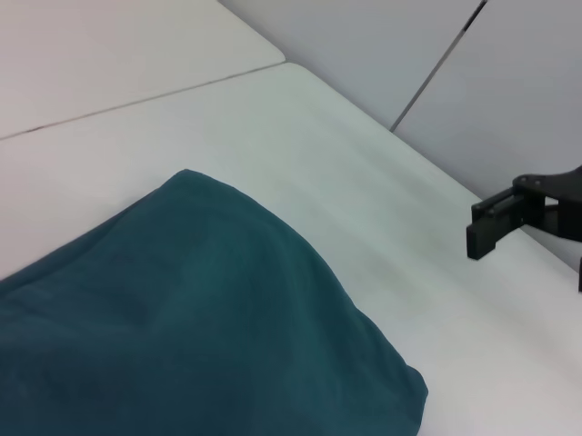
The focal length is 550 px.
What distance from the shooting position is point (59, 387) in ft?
0.953

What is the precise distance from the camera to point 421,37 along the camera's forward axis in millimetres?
726

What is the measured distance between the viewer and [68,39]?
0.546m

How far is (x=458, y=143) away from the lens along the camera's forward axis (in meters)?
0.755

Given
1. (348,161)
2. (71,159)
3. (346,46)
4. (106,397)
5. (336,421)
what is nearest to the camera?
(106,397)

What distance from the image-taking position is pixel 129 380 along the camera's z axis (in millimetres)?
313

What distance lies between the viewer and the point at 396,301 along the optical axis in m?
0.495

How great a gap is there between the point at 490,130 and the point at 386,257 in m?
0.296

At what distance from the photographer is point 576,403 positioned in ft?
1.692

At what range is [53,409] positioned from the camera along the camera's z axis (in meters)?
0.281

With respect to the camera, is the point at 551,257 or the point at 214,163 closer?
the point at 214,163

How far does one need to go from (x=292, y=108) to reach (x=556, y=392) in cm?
41.9

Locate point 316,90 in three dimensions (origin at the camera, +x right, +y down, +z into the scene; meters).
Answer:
(0.043, -0.181, 0.763)

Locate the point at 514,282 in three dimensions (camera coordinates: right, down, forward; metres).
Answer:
(0.259, 0.068, 0.631)

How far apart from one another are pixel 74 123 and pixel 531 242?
0.583 meters

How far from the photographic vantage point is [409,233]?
59.7 centimetres

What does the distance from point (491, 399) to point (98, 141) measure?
386 millimetres

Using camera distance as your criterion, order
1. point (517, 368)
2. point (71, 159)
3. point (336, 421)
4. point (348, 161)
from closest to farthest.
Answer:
point (336, 421) → point (71, 159) → point (517, 368) → point (348, 161)

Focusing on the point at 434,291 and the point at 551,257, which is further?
the point at 551,257

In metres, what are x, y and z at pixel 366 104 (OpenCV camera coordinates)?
(0.116, -0.167, 0.793)

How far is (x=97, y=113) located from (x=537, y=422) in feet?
1.505

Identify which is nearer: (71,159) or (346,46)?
(71,159)

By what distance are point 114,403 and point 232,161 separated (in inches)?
11.15
